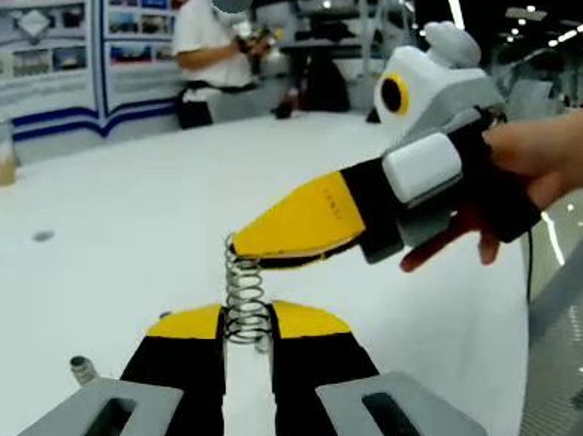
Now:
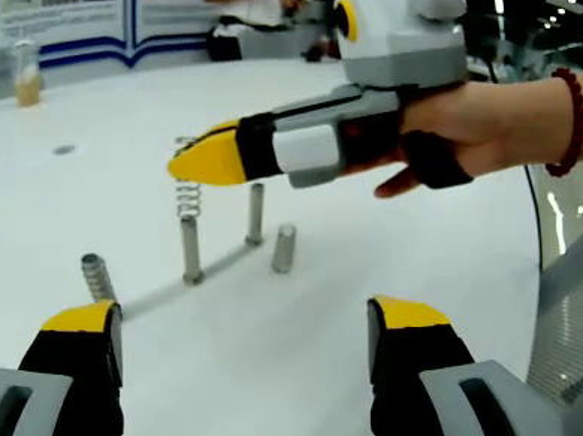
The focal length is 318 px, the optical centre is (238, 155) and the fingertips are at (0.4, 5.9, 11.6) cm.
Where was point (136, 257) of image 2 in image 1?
[123, 351]
